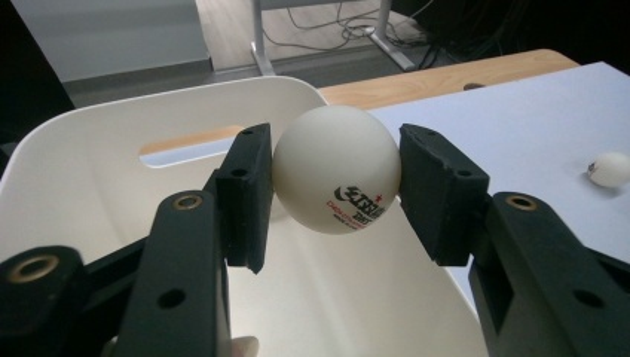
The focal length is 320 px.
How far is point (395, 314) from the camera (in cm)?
18.8
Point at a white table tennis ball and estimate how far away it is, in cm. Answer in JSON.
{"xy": [609, 168], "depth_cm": 35.2}
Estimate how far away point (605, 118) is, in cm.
46.7
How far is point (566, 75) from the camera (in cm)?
54.7
